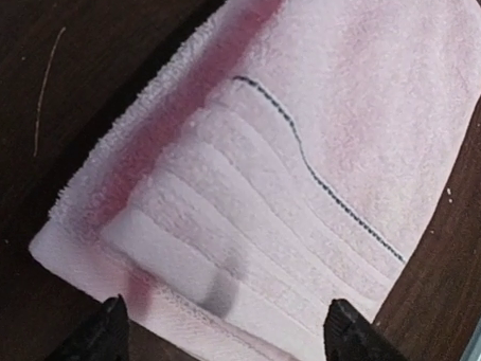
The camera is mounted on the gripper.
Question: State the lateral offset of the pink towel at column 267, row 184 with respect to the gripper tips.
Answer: My estimate is 1.5 centimeters right.

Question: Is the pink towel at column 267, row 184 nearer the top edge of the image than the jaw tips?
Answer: Yes.

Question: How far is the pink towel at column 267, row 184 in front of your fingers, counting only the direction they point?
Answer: Still 5.2 centimeters.

